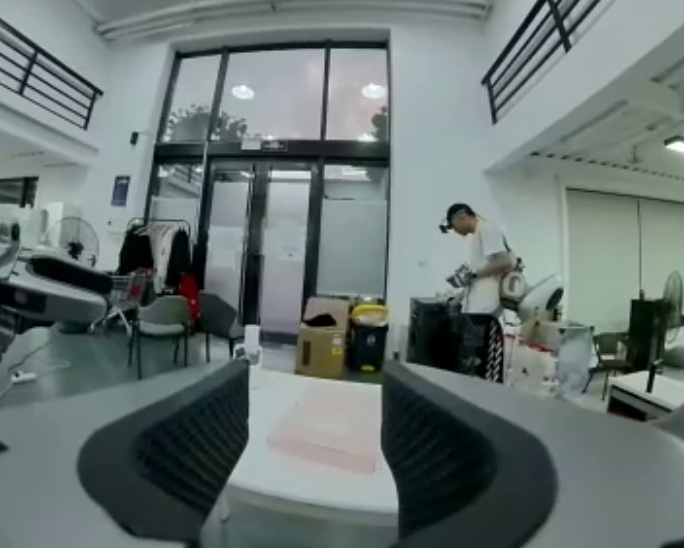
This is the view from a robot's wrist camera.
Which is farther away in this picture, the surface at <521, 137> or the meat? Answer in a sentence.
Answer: I can't tell, because I don't see any meat.
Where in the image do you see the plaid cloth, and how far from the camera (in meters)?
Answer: The camera can't see the plaid cloth from here.
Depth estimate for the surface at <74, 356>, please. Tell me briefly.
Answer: Approximately 2.24 m.
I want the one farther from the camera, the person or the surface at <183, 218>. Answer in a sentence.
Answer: The surface at <183, 218> is the more distant one.
